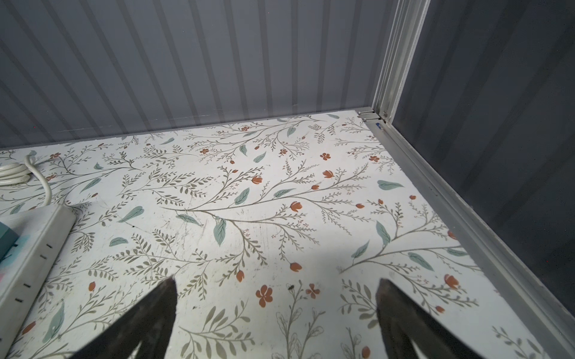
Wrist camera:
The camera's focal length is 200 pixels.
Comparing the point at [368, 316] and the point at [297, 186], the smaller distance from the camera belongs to the point at [368, 316].
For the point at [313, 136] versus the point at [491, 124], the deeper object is the point at [313, 136].
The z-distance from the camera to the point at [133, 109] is 17.2 inches.
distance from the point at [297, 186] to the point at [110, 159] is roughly 13.6 inches
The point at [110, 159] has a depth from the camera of 14.5 inches.
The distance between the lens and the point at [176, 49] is 14.7 inches.
